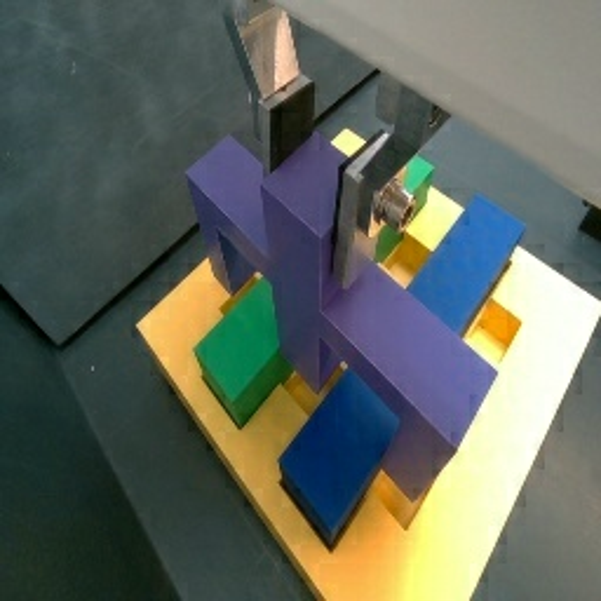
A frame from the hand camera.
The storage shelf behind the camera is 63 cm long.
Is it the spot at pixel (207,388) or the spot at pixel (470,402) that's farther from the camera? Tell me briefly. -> the spot at pixel (207,388)
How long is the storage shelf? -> 63 cm
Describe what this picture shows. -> A robot gripper is at a purple block that sits over blue and green blocks on a yellow board with cut-out slots, all on a dark surface.
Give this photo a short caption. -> Gripper with colorful interlocking blocks
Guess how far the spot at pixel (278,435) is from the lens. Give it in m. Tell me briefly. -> About 0.22 metres.
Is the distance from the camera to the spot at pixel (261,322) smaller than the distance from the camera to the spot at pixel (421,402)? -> No.
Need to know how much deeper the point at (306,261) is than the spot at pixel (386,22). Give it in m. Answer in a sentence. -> The point at (306,261) is 0.08 metres farther back.
